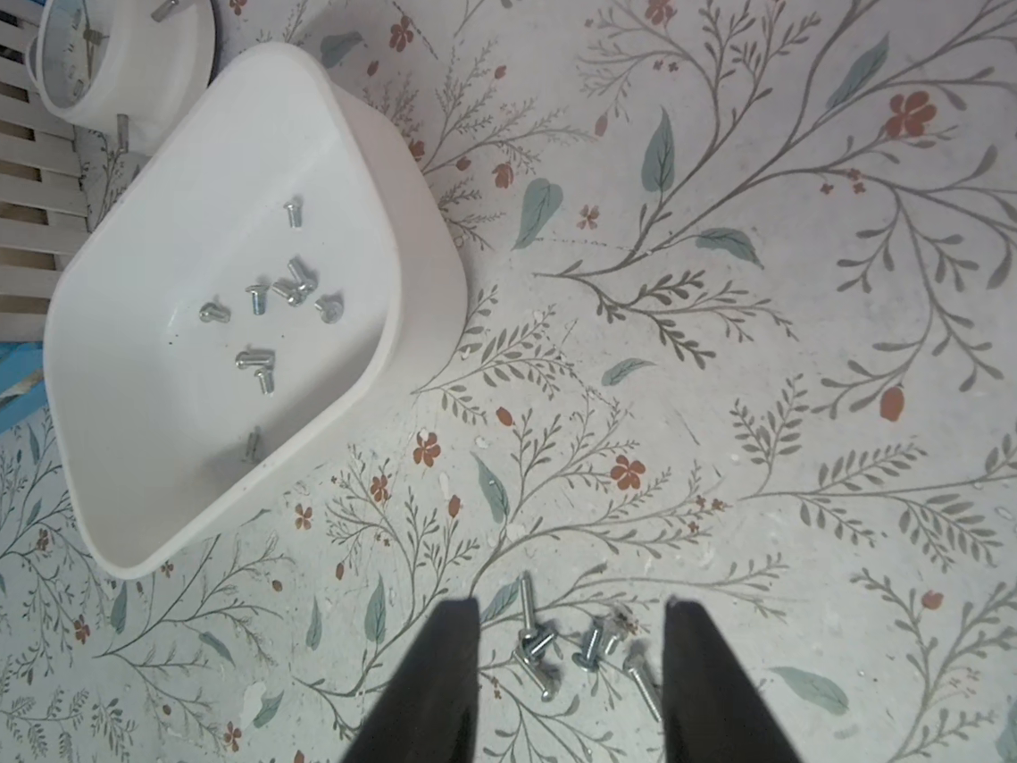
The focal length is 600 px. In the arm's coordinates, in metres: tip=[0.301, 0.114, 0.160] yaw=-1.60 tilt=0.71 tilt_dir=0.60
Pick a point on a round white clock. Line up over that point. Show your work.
Round white clock: pixel (119, 55)
Going straight down, the gripper lands at: (750, 474)
Error right in the image ≈ -0.335 m
Error up in the image ≈ 0.198 m
Image right, in the arm's axes = (cos(yaw), sin(yaw)) = (cos(-1.60), sin(-1.60)) = (-0.029, -1.000)
Image up, in the arm's axes = (-sin(yaw), cos(yaw)) = (1.000, -0.029)
Move = error right × image right + error up × image up = -0.335 × (-0.029, -1.000) + 0.198 × (1.000, -0.029) = (0.208, 0.329) m
Goal = tip + move = (0.301, 0.114) + (0.208, 0.329) = (0.509, 0.443) m
Distance to move = √(0.208² + 0.329²) = 0.389 m
Lined up before moving (within 0.02 m)? 0.389 ≥ 0.02, so no
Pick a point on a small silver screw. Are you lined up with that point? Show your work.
Small silver screw: pixel (588, 651)
Going straight down, the gripper lands at: (750, 474)
Error right in the image ≈ -0.065 m
Error up in the image ≈ -0.072 m
Image right, in the arm's axes = (cos(yaw), sin(yaw)) = (cos(-1.60), sin(-1.60)) = (-0.029, -1.000)
Image up, in the arm's axes = (-sin(yaw), cos(yaw)) = (1.000, -0.029)
Move = error right × image right + error up × image up = -0.065 × (-0.029, -1.000) + (-0.072) × (1.000, -0.029) = (-0.070, 0.067) m
Goal = tip + move = (0.301, 0.114) + (-0.070, 0.067) = (0.231, 0.181) m
Distance to move = √((-0.070)² + 0.067²) = 0.097 m
Lined up (within 0.02 m)? 0.097 ≥ 0.02, so no
